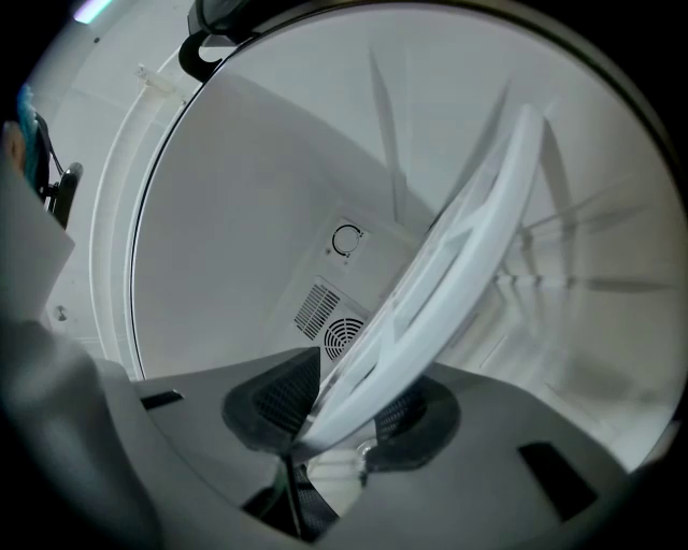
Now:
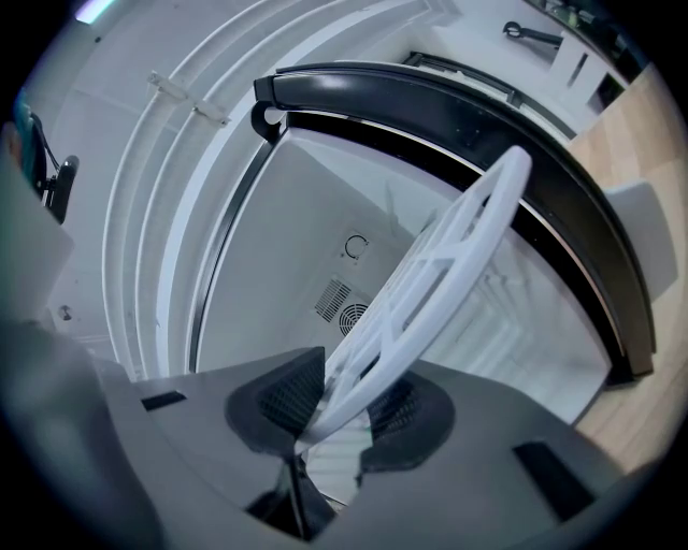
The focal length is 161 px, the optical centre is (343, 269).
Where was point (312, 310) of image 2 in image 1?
[291, 324]
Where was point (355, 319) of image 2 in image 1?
[344, 339]
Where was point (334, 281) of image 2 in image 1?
[318, 287]
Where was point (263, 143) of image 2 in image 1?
[198, 88]
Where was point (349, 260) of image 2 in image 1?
[338, 258]
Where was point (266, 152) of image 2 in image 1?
[197, 90]
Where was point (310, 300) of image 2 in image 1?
[288, 310]
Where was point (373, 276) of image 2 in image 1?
[370, 280]
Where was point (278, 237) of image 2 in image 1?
[218, 221]
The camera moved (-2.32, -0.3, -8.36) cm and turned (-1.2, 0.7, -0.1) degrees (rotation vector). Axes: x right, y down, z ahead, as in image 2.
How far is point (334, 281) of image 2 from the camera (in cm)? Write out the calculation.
Same point in image 1: (318, 287)
Lens distortion: small
Corrected for the turn = (318, 287) rotated by (1.2, -0.7, 0.1) degrees = (316, 284)
Disparity in x = 316 − 334 = -18 px
Pixels from centre = 316 − 343 = -27 px
Depth = (focal length × move right − pixels from centre × move ahead) ÷ disparity = (161 × (-2.32) − (-27) × (-8.36)) ÷ (-18) = (-373.52 − 225.72) ÷ (-18) = -599.24 ÷ (-18) = 33.3 cm
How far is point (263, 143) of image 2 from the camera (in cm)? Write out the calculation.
Same point in image 1: (198, 88)
Lens distortion: too large to triangulate
Estimated depth ≈ 12.9 cm
